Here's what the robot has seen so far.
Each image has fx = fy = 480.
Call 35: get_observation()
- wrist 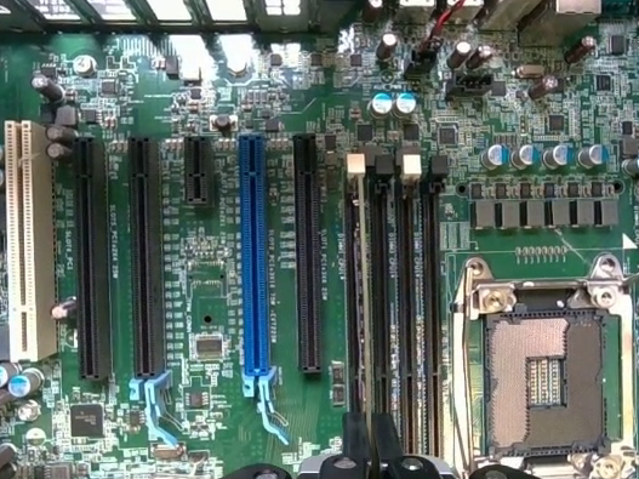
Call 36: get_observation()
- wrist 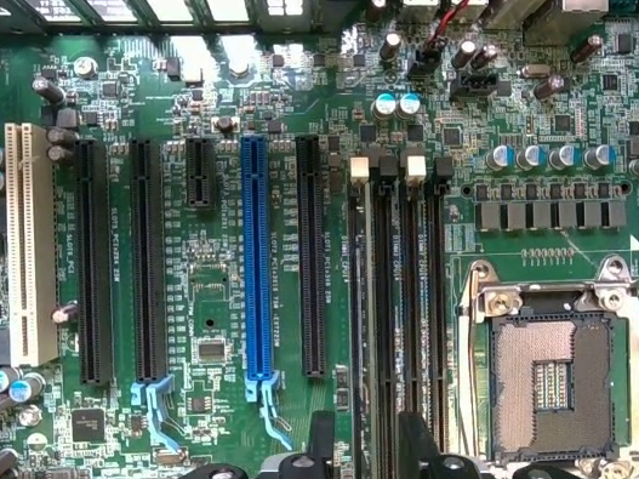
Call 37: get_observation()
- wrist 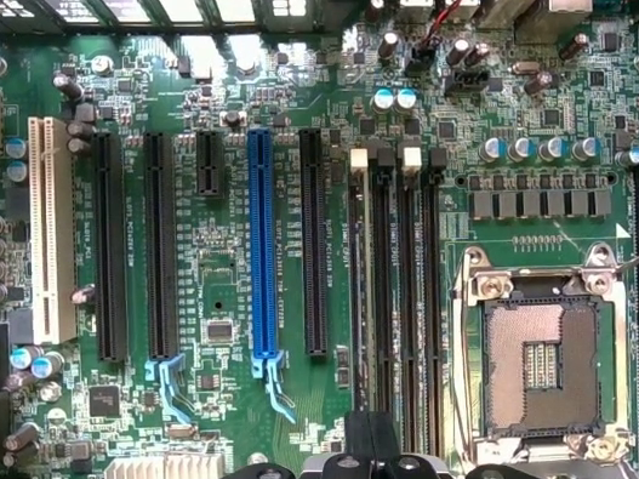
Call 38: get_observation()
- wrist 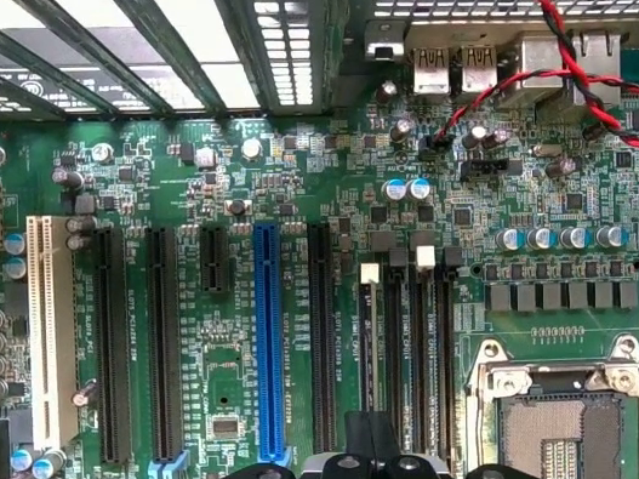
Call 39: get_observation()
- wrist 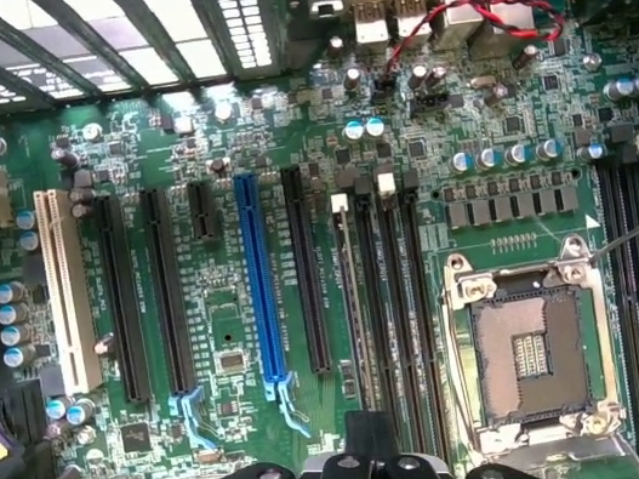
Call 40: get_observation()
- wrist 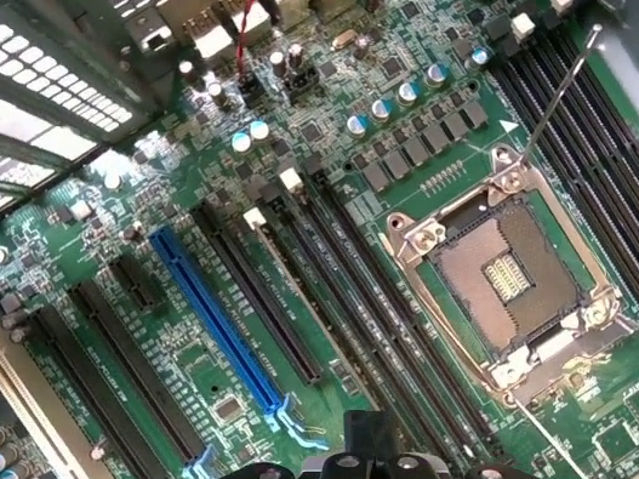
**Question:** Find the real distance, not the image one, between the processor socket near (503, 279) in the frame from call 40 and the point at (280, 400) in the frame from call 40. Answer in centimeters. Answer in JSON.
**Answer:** {"result_cm": 11.2}

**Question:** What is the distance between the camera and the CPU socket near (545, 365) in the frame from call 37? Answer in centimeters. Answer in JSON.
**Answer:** {"result_cm": 20.0}

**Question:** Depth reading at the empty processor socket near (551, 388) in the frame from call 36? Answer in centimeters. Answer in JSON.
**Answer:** {"result_cm": 18.8}

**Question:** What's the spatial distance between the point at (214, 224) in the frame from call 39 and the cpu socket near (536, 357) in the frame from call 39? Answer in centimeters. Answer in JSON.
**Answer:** {"result_cm": 15.8}

